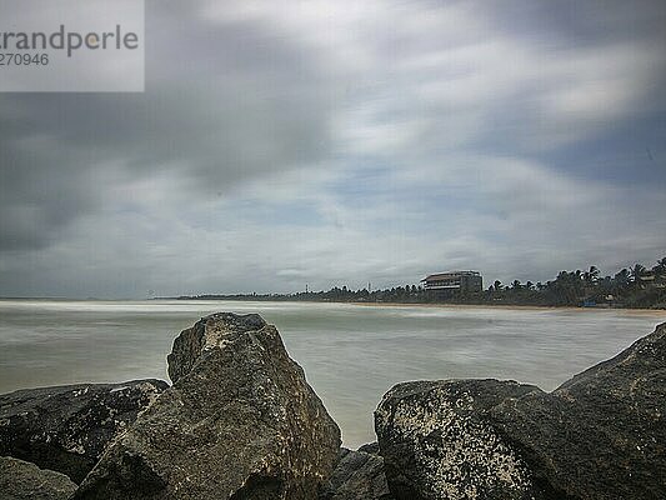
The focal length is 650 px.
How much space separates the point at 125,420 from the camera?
482 centimetres

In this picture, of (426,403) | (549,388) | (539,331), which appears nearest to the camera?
(426,403)

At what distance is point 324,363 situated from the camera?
637 inches

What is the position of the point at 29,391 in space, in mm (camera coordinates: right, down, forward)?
(-2590, 1210, 5563)

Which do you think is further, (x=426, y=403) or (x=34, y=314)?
(x=34, y=314)

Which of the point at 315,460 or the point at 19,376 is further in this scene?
the point at 19,376

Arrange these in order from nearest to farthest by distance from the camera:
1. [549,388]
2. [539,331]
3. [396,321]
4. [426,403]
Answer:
[426,403], [549,388], [539,331], [396,321]

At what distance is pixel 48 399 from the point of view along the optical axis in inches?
200

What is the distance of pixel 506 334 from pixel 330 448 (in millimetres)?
23866

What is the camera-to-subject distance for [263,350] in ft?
12.9

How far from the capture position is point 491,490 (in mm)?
3502

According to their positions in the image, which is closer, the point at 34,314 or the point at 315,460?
the point at 315,460

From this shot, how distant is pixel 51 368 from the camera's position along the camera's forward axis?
14.9 metres

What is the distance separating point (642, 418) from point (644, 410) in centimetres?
4

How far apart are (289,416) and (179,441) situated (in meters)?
0.66

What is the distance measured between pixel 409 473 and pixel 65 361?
14.4 meters

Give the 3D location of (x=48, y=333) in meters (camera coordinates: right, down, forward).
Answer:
(-10.95, 3.20, 25.06)

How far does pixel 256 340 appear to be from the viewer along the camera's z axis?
13.0ft

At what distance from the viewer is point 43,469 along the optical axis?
14.6ft

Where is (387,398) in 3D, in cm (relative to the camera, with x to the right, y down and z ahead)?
(34, 92, 405)

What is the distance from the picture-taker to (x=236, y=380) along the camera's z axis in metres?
3.67

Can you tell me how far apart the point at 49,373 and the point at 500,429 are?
12.8m

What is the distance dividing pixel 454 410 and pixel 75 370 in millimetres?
12696
